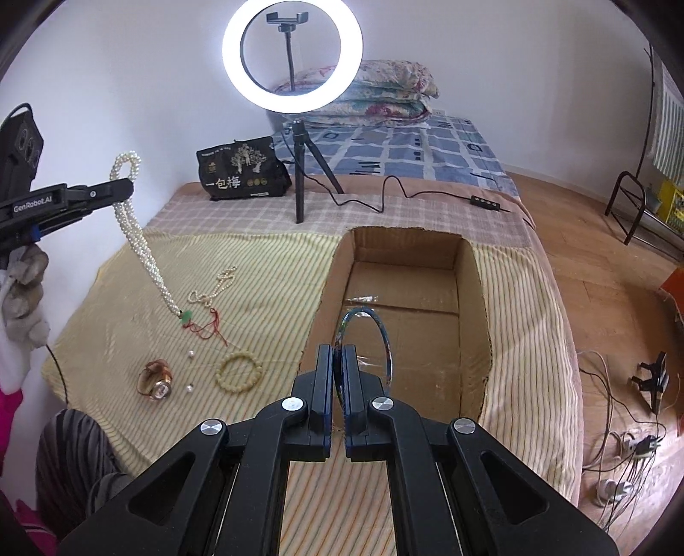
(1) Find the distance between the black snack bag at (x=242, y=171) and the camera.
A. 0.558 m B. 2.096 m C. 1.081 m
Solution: A. 0.558 m
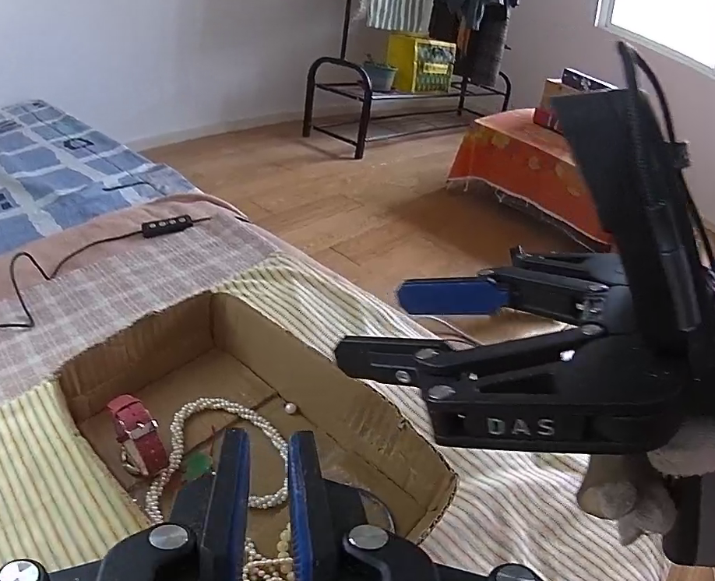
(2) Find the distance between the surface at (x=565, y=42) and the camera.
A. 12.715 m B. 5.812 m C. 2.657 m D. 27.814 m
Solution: C. 2.657 m
